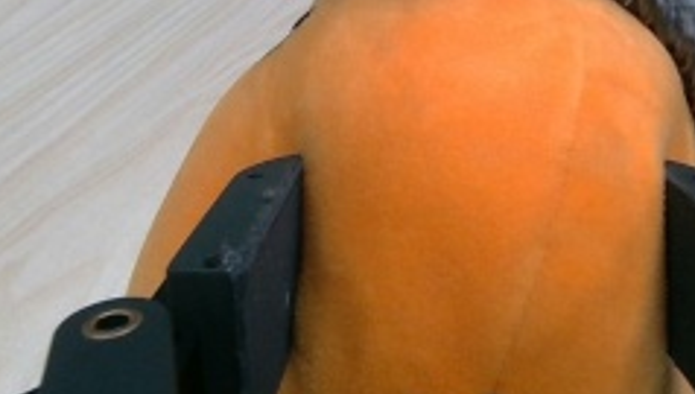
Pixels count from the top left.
The range from the camera to the point at (433, 205) is 7.9 centimetres.
The distance between the lens and the point at (246, 197) is 8.1 centimetres.
The estimated depth of the point at (351, 4) from the camera is 9.1 centimetres.
